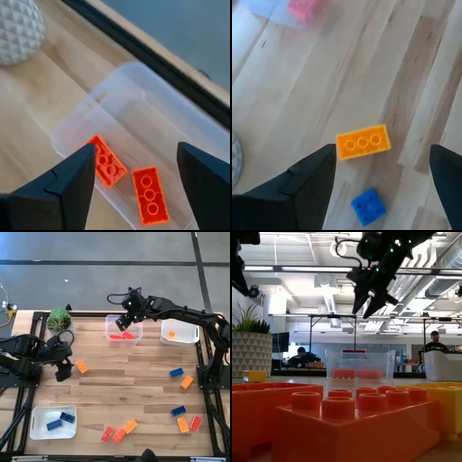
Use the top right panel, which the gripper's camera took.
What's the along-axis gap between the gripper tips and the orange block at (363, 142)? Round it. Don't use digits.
fourteen centimetres
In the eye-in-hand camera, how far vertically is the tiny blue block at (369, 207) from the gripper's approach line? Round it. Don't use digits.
thirteen centimetres down
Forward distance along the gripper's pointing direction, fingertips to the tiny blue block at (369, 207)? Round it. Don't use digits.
ten centimetres
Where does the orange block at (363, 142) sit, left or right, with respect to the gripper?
left
